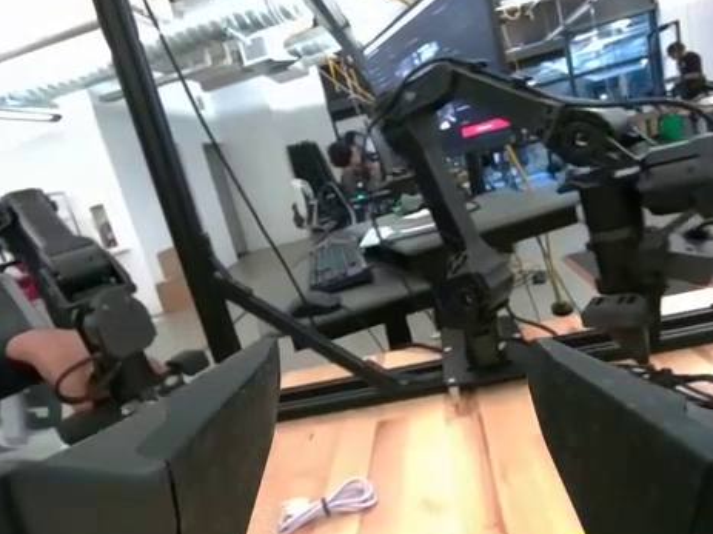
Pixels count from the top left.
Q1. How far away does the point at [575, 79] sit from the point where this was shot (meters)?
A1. 4.884 m.

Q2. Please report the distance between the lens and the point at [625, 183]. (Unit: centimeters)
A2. 48.4 cm.

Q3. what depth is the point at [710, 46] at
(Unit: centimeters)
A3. 441.2 cm.

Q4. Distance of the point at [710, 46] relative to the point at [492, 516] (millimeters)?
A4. 5490 mm.

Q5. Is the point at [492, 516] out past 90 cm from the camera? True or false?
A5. False.

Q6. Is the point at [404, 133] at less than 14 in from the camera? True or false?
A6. False.

